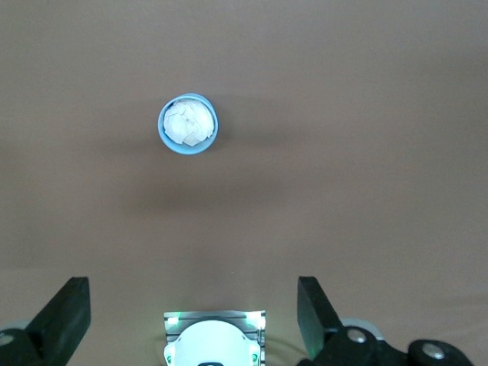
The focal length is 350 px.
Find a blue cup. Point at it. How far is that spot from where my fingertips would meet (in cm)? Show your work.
Where the fingertips would meet: at (195, 284), depth ≈ 16.4 cm
Blue cup: at (182, 149), depth ≈ 48.4 cm
Ahead = object depth − fingertip depth = 48.4 − 16.4 = 32.0 cm
Right of the fingertips ≈ -3.7 cm
Down from the fingertips ≈ -6.5 cm
Straight-line distance = √(ahead² + right² + down²) = √(32.0² + (-3.7)² + (-6.5)²) = 32.9 cm
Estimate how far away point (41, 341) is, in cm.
11.3
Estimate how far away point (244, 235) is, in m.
0.628
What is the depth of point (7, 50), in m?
0.534
